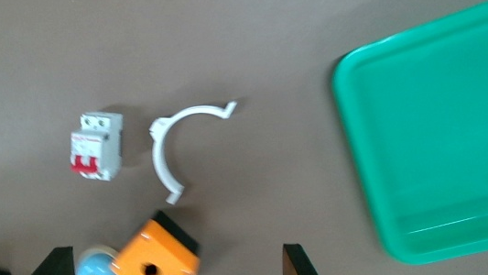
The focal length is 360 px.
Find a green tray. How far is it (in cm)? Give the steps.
Location: (414, 89)
Endpoints: (412, 28), (412, 263)
Span in pixels = 263 - 28 = 235 px
Actual span ≈ 26.7 cm
Depth = focal length × actual span / span in pixels = 360 × 26.7 / 235 = 40.9 cm
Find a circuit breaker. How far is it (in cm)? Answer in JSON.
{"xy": [96, 144], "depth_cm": 40.6}
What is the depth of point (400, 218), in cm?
43.0
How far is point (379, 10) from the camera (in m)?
0.386
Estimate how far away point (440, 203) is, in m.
0.419
